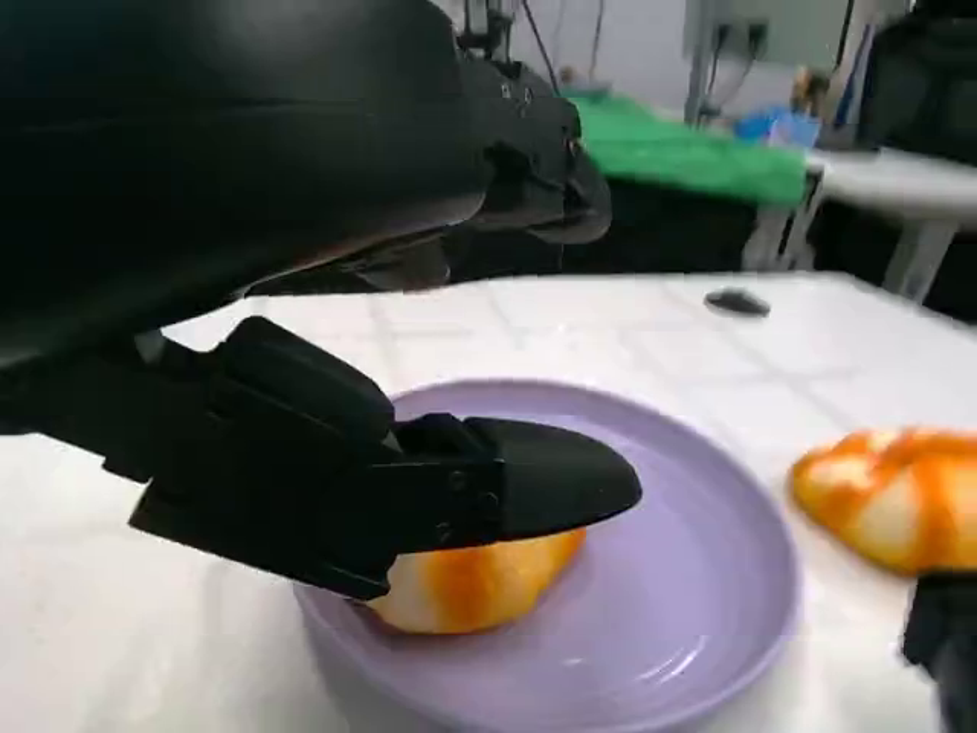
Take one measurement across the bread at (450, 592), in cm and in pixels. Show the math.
Actual span ~ 7.3 cm
Edge pixels: (367, 605), (558, 576)
Apparent span = sqrt((558 - 367)**2 + (605 - 576)**2) = 193 px
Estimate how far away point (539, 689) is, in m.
0.198
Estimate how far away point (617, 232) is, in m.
0.841
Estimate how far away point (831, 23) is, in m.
1.046
